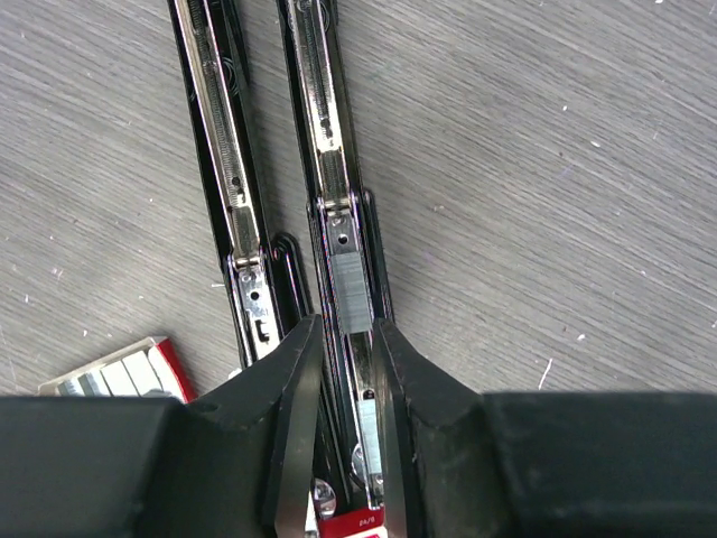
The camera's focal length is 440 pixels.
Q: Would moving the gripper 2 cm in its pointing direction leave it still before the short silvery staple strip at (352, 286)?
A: Yes.
